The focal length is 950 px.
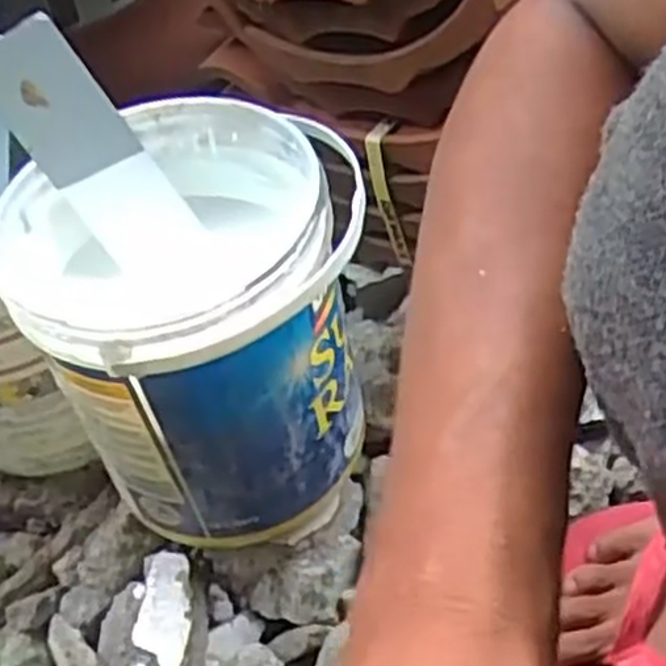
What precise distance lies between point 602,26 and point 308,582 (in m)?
0.39

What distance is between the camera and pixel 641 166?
19.1cm

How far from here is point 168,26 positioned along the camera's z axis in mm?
954

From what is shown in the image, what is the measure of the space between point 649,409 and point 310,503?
384 mm

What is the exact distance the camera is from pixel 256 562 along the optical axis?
609 mm

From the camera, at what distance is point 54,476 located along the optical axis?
2.270ft

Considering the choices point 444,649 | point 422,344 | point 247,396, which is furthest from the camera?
point 247,396

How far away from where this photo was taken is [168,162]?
564 millimetres

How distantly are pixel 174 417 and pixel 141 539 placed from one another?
0.17 metres

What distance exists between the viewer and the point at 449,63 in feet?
1.74

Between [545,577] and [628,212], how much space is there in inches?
3.43

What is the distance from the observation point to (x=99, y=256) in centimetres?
55.0

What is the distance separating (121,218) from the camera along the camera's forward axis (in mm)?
555

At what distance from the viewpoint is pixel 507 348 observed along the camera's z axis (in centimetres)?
25.4

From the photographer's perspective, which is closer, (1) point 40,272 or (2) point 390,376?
(1) point 40,272

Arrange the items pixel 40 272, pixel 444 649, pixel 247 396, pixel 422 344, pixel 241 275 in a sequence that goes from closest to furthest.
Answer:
1. pixel 444 649
2. pixel 422 344
3. pixel 247 396
4. pixel 40 272
5. pixel 241 275

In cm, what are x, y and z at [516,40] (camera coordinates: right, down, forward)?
(6.0, -9.5, 30.3)

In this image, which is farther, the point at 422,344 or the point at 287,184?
the point at 287,184

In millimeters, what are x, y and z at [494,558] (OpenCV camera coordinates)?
(37, 52, 220)

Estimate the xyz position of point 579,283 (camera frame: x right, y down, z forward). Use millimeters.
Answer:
(57, -12, 218)

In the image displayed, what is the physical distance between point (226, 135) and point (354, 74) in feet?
0.32

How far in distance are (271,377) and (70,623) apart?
9.88 inches

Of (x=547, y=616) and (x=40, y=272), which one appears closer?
(x=547, y=616)
